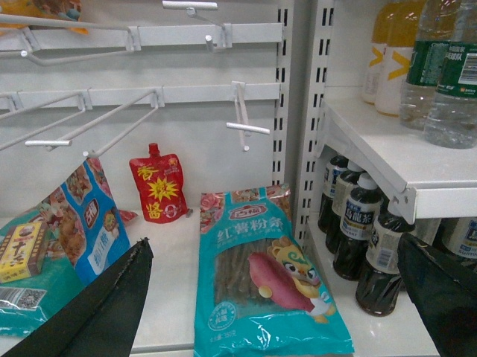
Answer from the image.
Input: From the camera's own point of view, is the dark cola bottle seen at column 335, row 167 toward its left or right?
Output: Right.
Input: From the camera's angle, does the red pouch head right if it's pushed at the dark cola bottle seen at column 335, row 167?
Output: Yes.
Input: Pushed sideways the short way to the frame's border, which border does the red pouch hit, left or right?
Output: Left.
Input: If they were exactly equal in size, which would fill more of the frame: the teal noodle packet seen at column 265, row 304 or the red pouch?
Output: The teal noodle packet.
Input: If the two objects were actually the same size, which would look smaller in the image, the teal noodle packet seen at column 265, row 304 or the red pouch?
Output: The red pouch.
